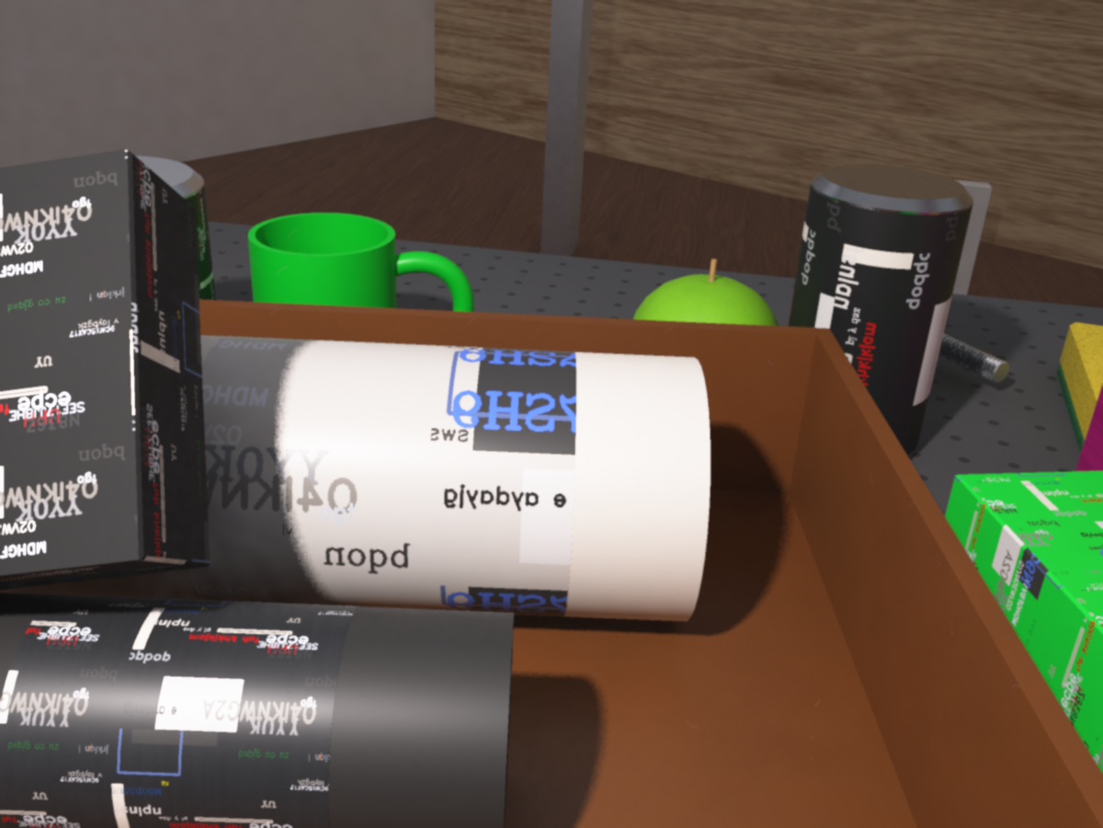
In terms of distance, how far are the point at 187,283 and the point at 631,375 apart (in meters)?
0.134

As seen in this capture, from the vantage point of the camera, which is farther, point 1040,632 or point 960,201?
point 960,201

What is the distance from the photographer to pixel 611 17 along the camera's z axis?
142.82 inches

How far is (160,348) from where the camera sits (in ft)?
0.835

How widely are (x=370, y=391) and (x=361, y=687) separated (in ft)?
0.340

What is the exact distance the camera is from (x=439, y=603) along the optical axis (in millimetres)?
334

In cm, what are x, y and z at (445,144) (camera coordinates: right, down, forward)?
(-38.6, -97.7, 386.1)

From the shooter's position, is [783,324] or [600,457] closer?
[600,457]

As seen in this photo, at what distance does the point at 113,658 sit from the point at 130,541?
0.108ft

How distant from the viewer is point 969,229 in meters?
2.417

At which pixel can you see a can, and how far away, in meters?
(883, 278), 0.430 meters

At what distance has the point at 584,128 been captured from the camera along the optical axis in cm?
272.9

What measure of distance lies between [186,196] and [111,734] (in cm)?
25.4

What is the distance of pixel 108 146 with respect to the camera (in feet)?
10.656

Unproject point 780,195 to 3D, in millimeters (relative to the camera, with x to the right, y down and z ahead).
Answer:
(744, -708, 3447)

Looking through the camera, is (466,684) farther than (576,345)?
No

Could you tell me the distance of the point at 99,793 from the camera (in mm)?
240

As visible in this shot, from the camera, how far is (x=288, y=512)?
0.312 meters
